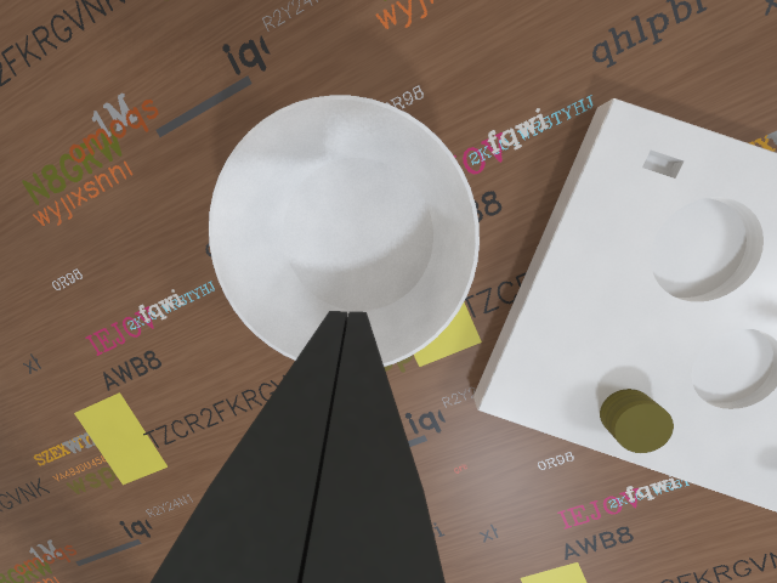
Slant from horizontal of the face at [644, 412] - 0°
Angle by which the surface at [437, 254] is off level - 68°
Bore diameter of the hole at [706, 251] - 4 cm
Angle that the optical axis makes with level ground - 77°
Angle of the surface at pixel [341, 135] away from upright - 20°
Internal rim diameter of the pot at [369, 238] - 10 cm
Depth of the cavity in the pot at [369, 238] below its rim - 4 cm
